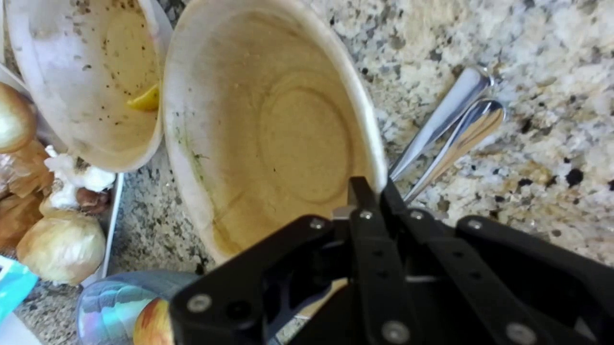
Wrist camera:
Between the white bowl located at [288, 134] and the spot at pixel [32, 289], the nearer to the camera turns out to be the white bowl located at [288, 134].
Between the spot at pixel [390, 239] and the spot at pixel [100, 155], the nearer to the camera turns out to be the spot at pixel [390, 239].
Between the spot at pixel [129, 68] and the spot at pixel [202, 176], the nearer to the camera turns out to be the spot at pixel [202, 176].
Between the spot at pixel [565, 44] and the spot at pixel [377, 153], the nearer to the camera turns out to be the spot at pixel [377, 153].
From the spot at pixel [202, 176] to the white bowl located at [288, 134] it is 2.8 in.
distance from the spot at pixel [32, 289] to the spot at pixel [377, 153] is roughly 22.7 in
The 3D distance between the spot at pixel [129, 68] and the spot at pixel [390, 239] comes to 12.9 in.
